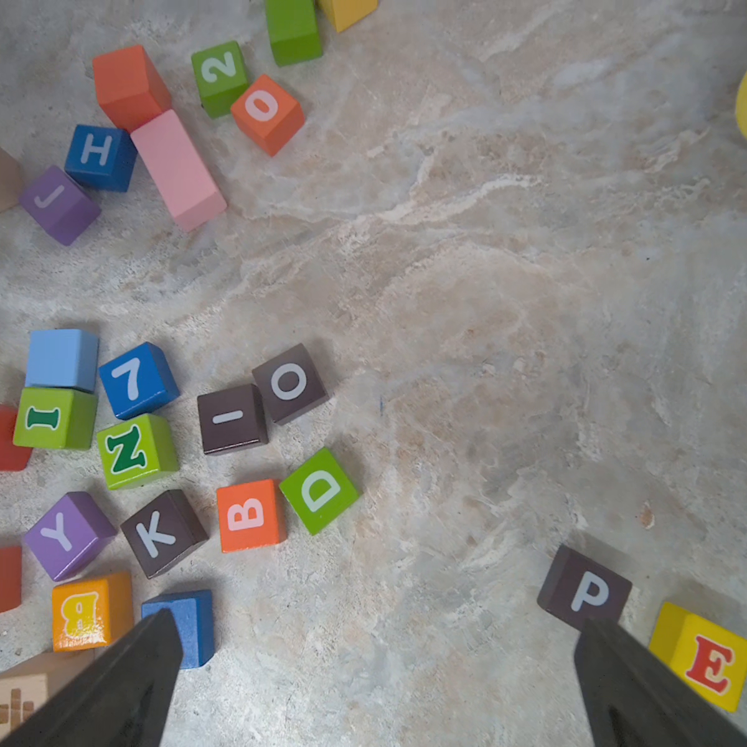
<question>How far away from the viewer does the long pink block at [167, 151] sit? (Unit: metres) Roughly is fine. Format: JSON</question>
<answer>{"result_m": 0.25}</answer>
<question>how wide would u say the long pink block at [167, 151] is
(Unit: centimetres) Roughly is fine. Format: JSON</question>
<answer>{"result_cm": 3}</answer>
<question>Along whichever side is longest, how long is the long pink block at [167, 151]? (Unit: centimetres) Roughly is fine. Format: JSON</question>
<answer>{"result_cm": 6}</answer>
